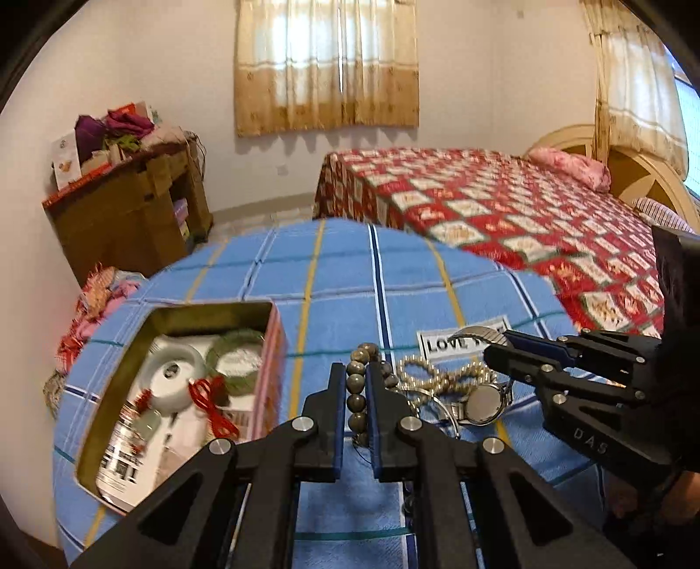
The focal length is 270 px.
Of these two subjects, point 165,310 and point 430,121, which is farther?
point 430,121

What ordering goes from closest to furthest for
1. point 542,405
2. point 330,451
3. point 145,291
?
point 330,451 → point 542,405 → point 145,291

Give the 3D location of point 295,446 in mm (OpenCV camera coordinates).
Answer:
(-17, 42, 69)

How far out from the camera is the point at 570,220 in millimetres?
566

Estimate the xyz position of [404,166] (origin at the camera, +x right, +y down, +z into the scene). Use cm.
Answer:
(18.7, -49.3, 88.0)

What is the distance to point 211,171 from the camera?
1.765 m

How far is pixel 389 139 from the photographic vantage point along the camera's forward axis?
79.93 inches

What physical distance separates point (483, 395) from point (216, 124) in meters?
2.280

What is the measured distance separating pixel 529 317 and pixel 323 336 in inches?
8.24

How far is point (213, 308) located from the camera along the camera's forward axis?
231 mm

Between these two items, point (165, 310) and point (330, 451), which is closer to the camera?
point (330, 451)

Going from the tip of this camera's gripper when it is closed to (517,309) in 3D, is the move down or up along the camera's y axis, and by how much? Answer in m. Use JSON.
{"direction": "up", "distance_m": 0.027}

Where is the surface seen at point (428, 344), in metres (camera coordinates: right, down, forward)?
(0.069, 0.040, 0.241)

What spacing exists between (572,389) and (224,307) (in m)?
0.267

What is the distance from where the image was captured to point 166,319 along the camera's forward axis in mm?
234

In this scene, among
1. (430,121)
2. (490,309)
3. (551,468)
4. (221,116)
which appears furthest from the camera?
(430,121)

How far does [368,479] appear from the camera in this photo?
151 mm

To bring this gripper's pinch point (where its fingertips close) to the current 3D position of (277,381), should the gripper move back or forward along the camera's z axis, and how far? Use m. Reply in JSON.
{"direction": "forward", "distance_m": 0.068}

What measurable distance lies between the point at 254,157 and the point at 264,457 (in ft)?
7.422

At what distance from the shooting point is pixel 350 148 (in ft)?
6.613

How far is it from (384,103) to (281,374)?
7.505 feet

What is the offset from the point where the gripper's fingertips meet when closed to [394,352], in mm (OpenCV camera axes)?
(37, 11, 106)

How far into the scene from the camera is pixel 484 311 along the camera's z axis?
0.256 metres

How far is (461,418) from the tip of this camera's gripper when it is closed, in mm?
107

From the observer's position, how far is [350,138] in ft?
6.413

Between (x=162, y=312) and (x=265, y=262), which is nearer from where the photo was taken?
(x=162, y=312)

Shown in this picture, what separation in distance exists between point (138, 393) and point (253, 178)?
2.157 metres
